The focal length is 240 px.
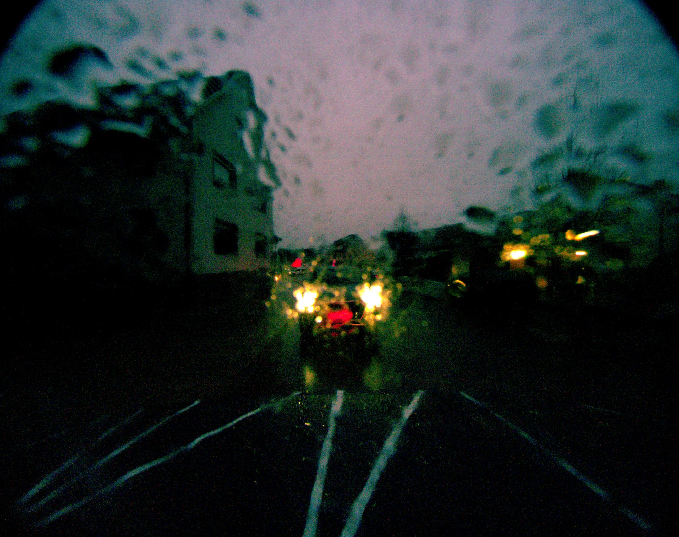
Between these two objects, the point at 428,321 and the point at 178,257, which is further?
the point at 178,257

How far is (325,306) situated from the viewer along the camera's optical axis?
505 cm

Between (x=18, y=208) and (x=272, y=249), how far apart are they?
10424mm

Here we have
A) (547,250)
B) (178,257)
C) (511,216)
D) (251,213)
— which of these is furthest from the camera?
(511,216)

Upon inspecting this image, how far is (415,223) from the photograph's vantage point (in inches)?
783

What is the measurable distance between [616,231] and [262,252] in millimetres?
28503

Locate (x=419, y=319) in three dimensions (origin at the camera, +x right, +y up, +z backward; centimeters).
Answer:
(254, -157, -773)

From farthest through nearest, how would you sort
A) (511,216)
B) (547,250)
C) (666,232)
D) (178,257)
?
(511,216), (666,232), (547,250), (178,257)

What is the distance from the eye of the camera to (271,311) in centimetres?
948

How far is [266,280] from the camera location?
14981 millimetres

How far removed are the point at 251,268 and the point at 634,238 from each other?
28.9 m

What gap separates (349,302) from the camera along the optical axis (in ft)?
17.0

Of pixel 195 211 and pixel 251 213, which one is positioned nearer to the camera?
pixel 195 211

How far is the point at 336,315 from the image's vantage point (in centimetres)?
508

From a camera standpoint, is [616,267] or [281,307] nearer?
[281,307]

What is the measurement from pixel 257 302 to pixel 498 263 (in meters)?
13.9

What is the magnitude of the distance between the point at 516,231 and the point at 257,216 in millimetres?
41714

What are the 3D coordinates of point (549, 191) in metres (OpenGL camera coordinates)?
(5.85, 2.23, -6.68)

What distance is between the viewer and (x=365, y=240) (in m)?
74.4

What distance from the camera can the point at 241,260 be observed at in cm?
1175

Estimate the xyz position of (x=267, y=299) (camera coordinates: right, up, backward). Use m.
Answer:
(-3.90, -1.49, -12.68)

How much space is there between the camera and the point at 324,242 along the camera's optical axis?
47.7 m

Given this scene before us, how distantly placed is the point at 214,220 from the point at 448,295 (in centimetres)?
1129
